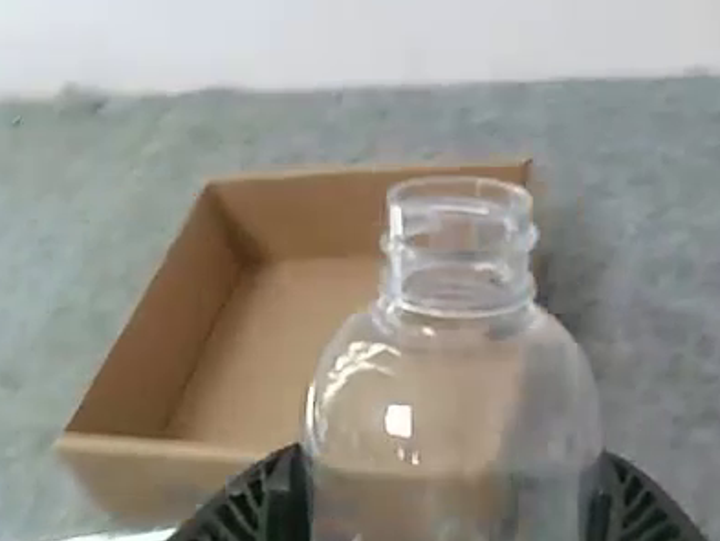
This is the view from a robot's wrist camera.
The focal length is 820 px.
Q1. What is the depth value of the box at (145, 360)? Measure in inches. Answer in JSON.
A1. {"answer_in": 14.0}

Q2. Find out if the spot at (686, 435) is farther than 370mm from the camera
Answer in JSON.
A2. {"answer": false}

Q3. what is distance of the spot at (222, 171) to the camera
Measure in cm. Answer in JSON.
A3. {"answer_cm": 49.7}

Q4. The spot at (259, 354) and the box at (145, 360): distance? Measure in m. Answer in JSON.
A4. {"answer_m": 0.049}

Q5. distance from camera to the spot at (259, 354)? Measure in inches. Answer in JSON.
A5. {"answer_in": 14.8}

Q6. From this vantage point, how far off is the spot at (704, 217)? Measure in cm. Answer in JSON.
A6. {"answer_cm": 36.0}

